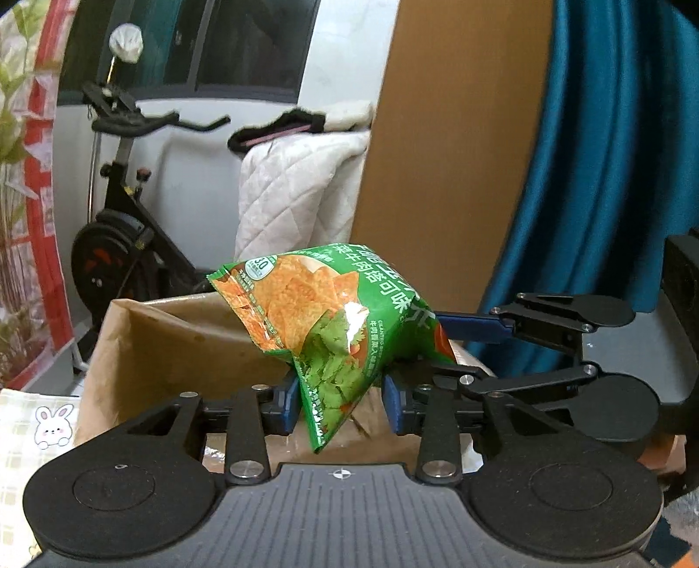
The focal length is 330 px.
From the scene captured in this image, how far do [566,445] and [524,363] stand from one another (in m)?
0.671

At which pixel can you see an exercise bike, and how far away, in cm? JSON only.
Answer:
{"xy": [118, 245], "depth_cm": 92.5}

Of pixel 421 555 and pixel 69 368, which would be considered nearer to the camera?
pixel 421 555

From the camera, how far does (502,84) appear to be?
18.79 inches

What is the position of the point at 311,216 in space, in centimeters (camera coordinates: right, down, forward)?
(-7.8, -18.2, 73.9)

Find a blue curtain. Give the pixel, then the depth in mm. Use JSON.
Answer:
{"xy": [612, 153], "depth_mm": 383}

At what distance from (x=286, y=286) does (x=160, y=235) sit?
1039mm

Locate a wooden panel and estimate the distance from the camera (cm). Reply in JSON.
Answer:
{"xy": [446, 144], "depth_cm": 54.0}

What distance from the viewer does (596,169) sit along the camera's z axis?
424mm

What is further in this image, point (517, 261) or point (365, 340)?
point (517, 261)

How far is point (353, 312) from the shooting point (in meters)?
0.124

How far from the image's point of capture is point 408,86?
1.627 ft

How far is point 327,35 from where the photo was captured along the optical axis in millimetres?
903

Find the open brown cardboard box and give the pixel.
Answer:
(175, 345)

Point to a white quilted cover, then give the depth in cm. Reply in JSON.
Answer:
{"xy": [297, 188], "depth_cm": 70.4}

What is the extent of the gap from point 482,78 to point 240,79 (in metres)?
1.023

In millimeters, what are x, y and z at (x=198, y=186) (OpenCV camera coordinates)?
(-574, -429, 1147)

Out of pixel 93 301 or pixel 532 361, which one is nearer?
pixel 532 361

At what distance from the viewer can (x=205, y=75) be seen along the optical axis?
42.08 inches

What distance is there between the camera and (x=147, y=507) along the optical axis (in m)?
0.043

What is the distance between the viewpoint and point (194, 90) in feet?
3.569

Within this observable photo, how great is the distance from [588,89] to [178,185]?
1.354m
